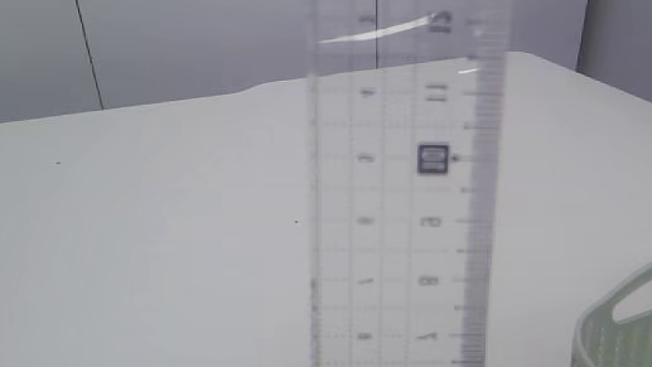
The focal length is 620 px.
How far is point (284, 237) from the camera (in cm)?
47.1
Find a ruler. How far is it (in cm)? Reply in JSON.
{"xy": [404, 119], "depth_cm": 9.9}
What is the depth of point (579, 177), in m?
0.567
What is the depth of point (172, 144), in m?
0.610
